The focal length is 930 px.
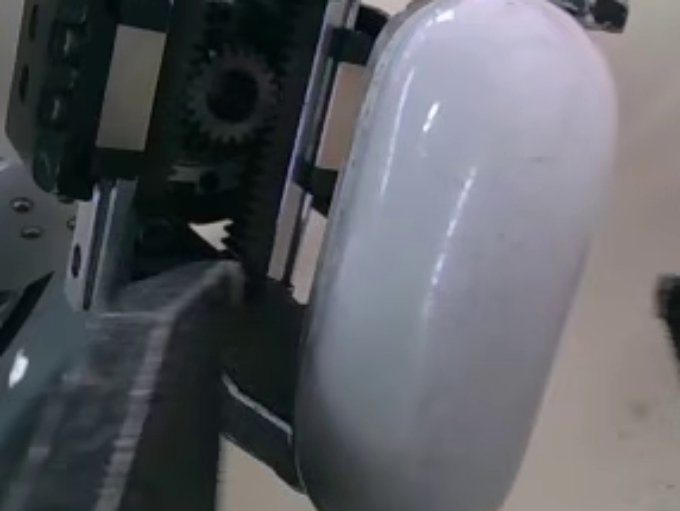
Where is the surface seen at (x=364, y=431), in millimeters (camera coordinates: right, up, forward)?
(2, -16, 87)

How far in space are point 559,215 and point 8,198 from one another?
202 millimetres

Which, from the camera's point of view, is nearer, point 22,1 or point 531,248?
point 531,248

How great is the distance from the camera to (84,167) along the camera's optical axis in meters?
0.142

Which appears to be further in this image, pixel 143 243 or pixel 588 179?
pixel 143 243

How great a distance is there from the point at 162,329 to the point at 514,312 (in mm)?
31

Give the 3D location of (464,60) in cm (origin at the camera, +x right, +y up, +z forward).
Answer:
(1.1, 1.8, 8.4)

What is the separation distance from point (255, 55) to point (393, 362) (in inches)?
3.08

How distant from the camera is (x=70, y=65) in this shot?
0.450ft

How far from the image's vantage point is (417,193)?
84 mm

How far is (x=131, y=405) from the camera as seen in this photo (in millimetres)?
70

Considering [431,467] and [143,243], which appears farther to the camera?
[143,243]

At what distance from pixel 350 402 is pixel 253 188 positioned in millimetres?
75

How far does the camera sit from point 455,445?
0.087 meters

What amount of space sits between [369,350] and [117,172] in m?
0.072

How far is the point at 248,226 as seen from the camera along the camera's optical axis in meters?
0.158

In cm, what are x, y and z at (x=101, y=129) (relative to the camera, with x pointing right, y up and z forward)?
(-3.6, 1.9, 14.0)

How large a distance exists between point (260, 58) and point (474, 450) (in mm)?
83

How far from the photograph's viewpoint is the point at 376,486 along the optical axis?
0.290 ft

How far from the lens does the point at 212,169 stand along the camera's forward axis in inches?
6.02

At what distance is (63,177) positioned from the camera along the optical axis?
142 mm
